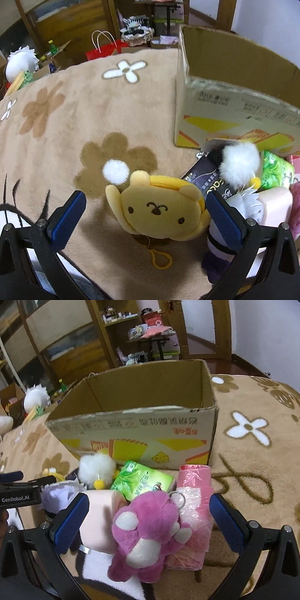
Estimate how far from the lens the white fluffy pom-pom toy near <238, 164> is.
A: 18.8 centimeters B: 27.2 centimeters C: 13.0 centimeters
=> C: 13.0 centimeters
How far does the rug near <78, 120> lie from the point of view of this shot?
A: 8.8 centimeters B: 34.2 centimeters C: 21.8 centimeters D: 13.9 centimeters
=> C: 21.8 centimeters
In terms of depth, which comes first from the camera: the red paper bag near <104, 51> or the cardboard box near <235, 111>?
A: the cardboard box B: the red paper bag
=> A: the cardboard box
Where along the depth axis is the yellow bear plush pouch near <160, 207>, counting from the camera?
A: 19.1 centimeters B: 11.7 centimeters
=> B: 11.7 centimeters
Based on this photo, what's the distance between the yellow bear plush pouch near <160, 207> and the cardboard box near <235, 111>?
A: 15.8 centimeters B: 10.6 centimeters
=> B: 10.6 centimeters
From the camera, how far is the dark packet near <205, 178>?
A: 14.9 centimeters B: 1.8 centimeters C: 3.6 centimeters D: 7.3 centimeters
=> A: 14.9 centimeters
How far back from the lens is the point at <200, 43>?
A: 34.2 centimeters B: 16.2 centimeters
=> B: 16.2 centimeters
